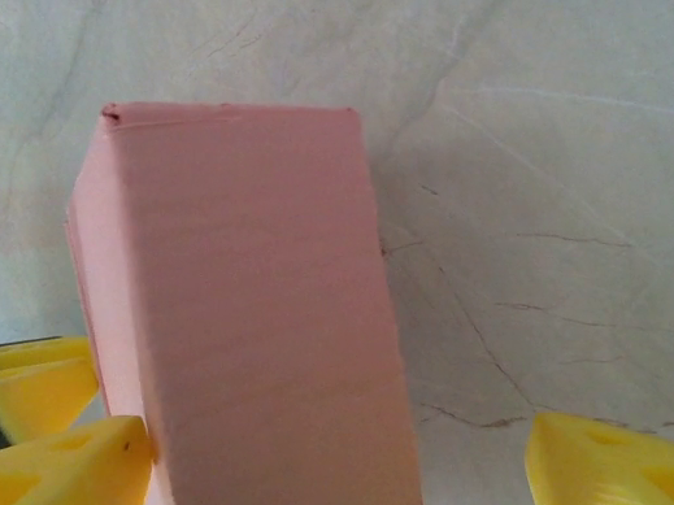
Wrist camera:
From this vantage point, how far off is the surface at x=587, y=49?
a. 0.9 in
b. 0.5 in
c. 4.0 in
d. 1.9 in
-> c. 4.0 in
Check which of the surface at x=173, y=475 and the surface at x=488, y=409 is farther from the camera.
a. the surface at x=173, y=475
b. the surface at x=488, y=409
-> b. the surface at x=488, y=409
What's the camera's distance to the surface at x=424, y=104?
a. 5.0 in
b. 9.1 in
c. 29.7 in
d. 16.4 in
-> a. 5.0 in
